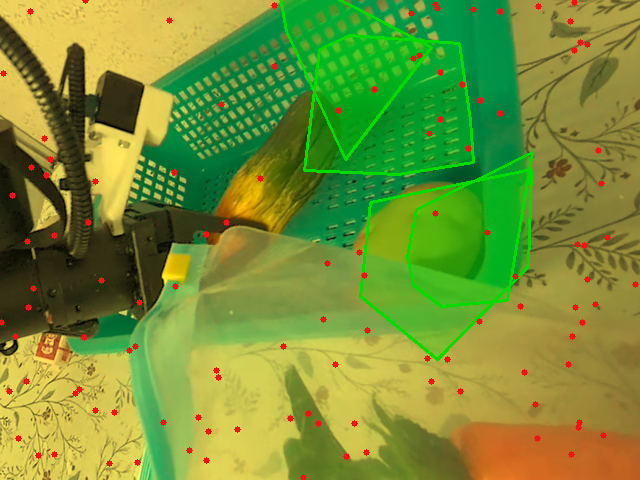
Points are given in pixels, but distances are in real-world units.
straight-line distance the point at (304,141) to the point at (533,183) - 0.146 m
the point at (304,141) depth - 0.360 m
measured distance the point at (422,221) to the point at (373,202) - 0.092 m
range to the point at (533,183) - 0.377 m
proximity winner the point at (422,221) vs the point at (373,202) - the point at (422,221)
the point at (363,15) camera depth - 0.410 m
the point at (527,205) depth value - 0.372 m
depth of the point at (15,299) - 0.246 m
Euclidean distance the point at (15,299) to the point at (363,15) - 0.318 m
